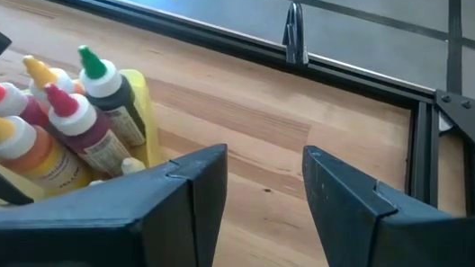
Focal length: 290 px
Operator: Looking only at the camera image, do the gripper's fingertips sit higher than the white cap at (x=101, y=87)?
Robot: No.
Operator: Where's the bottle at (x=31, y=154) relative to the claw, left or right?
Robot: The bottle at (x=31, y=154)? left.
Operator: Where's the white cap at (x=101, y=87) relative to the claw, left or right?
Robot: The white cap at (x=101, y=87)? left.
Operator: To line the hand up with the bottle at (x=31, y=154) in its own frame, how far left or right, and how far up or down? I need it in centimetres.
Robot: The gripper should go 15.6 cm left and 4.5 cm down.
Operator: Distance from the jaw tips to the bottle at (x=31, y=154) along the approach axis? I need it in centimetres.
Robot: Approximately 7.9 cm.
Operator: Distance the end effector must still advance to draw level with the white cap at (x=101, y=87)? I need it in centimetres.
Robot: 11.5 cm forward.
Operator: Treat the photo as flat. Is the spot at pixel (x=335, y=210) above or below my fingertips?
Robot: In the photo, the spot at pixel (x=335, y=210) is below the fingertips.
